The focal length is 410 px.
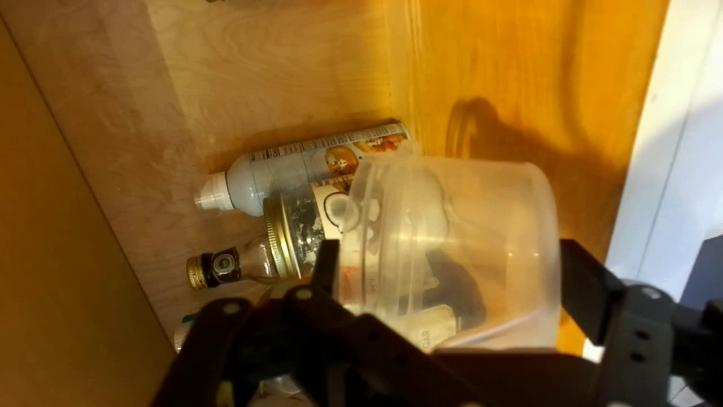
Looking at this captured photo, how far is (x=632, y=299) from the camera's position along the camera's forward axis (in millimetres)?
113

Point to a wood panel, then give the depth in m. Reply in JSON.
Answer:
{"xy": [51, 254], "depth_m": 0.292}

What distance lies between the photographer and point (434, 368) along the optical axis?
79 mm

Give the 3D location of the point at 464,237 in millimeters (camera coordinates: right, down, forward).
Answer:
(36, 12, 150)

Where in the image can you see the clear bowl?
(480, 225)

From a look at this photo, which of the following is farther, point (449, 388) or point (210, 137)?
point (210, 137)

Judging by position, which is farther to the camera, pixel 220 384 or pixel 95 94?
pixel 95 94

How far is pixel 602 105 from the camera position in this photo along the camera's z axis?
0.151 metres

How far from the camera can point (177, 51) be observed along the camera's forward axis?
1.103 ft

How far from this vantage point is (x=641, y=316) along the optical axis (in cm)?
9.8

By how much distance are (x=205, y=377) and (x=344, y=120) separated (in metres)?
0.338

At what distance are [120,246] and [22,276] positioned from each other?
146mm

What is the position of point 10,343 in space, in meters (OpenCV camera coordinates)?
(-0.203, 0.079, 0.237)

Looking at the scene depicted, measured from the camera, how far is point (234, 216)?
419mm

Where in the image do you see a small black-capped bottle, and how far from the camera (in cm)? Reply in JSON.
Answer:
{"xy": [225, 269], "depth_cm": 36.6}

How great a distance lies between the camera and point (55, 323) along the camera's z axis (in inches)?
11.01

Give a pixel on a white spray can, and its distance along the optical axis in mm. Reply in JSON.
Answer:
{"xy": [317, 164], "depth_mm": 350}

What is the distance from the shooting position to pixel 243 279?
1.249 ft

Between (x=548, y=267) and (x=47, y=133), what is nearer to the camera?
(x=548, y=267)

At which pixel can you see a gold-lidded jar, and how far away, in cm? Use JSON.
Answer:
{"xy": [283, 236], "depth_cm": 29.9}

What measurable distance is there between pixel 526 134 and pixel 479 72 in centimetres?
5.2

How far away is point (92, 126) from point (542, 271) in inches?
14.31
